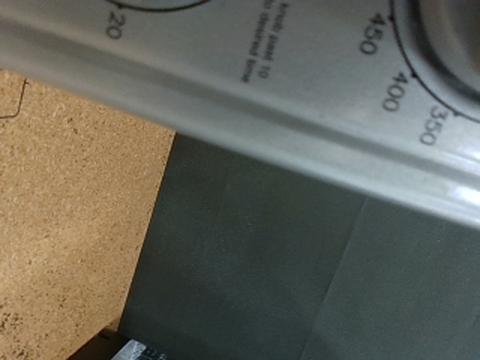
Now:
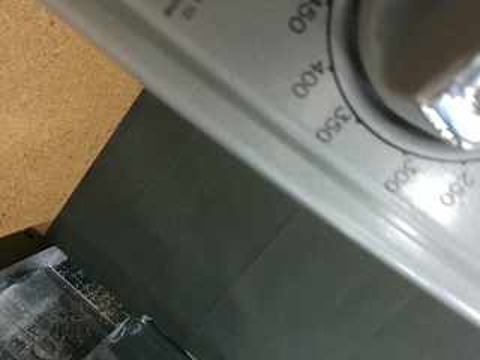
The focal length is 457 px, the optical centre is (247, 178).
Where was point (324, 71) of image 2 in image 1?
[408, 79]
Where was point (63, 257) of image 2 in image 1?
[142, 347]
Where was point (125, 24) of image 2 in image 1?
[208, 103]
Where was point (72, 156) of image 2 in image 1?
[123, 247]
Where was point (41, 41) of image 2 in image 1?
[70, 150]
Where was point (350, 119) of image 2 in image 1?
[448, 115]
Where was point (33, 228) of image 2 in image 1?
[106, 329]
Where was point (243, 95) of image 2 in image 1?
[337, 128]
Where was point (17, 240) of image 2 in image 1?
[95, 345]
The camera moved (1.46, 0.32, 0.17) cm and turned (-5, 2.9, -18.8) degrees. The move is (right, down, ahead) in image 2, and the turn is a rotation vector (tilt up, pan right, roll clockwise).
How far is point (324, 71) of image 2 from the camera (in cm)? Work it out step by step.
Same point in image 1: (408, 79)
Lens distortion: small
Corrected for the turn = (408, 79) rotated by (5, -2.9, 18.8) degrees = (415, 93)
Parallax in x = 415 − 324 = 91 px
Pixels from centre = 415 − 247 = 168 px
Depth = (focal length × move right − pixels from centre × move ahead) ÷ parallax = (457 × 1.46 − 168 × 0.17) ÷ 91 = (667.22 − 28.56) ÷ 91 = 638.66 ÷ 91 = 7.0 cm
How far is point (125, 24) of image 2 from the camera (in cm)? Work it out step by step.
Same point in image 1: (208, 103)
Lens distortion: small
Corrected for the turn = (208, 103) rotated by (5, -2.9, 18.8) degrees = (218, 49)
Parallax in x = 218 − 125 = 93 px
Pixels from centre = 218 − 247 = -29 px
Depth = (focal length × move right − pixels from centre × move ahead) ÷ parallax = (457 × 1.46 − (-29) × 0.17) ÷ 93 = (667.22 − (-4.93)) ÷ 93 = 672.15 ÷ 93 = 7.2 cm
